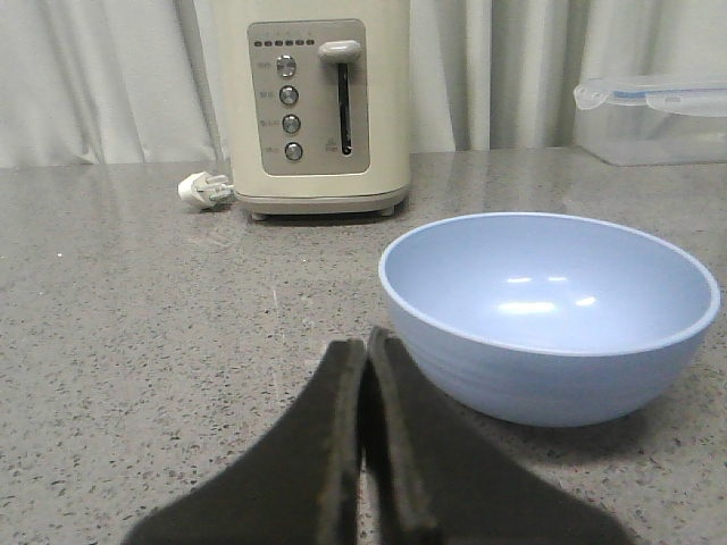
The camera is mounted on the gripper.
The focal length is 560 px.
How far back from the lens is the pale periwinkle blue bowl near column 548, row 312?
about 11.5 inches
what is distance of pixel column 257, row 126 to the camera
about 16.6 inches
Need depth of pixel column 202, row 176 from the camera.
about 19.4 inches
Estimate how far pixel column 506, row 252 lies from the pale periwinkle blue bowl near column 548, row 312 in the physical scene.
about 1.5 inches
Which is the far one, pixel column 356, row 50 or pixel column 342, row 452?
pixel column 356, row 50
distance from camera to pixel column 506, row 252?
about 11.8 inches
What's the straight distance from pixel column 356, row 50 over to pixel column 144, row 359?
about 9.4 inches
